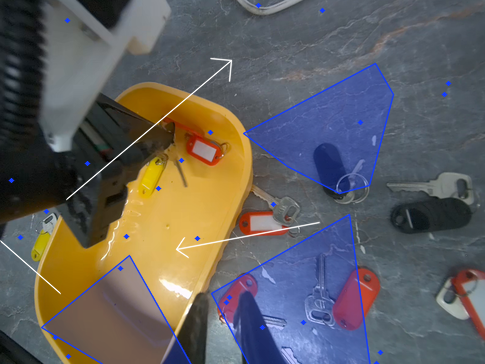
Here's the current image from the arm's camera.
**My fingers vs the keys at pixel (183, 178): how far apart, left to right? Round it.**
5 cm left.

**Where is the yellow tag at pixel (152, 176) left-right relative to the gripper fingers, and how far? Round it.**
Probably 9 cm left.

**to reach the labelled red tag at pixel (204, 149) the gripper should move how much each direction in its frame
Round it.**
Roughly 2 cm left, 1 cm up and 16 cm forward.

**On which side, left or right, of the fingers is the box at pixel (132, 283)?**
Left.

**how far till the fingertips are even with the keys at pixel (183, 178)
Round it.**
About 15 cm along the axis.

